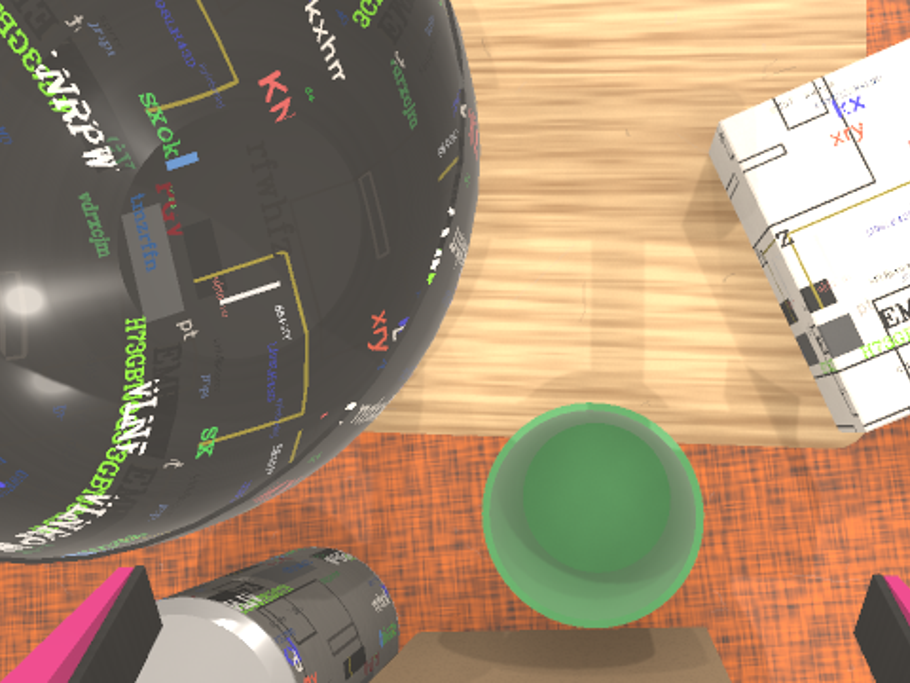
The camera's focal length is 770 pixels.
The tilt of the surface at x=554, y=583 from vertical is 4°.
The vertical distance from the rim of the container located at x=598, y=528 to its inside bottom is 0.064 m.
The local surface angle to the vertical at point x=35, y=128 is 48°.
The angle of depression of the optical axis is 77°.
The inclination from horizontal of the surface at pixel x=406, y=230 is 39°.
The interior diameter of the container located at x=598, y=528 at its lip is 0.069 m.
